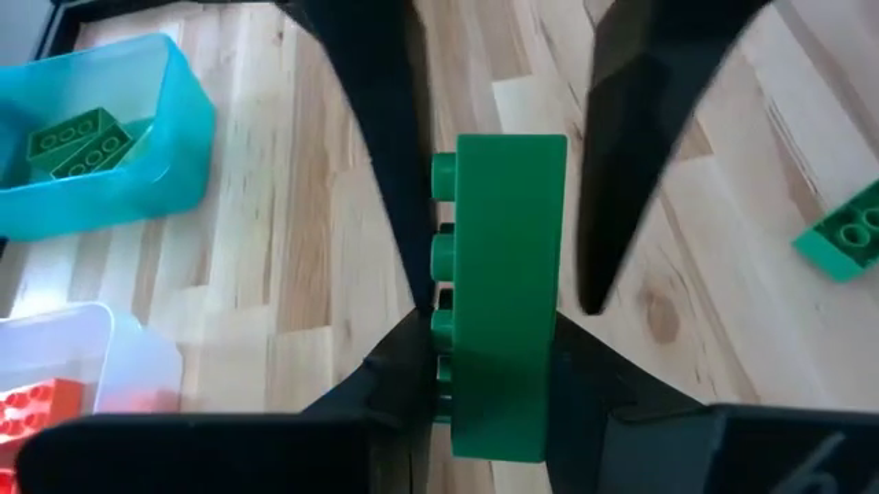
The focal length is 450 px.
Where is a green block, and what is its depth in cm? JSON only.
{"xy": [507, 287], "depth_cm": 8.1}
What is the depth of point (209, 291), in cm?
31.0
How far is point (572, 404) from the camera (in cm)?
7.4
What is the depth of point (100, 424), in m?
0.035
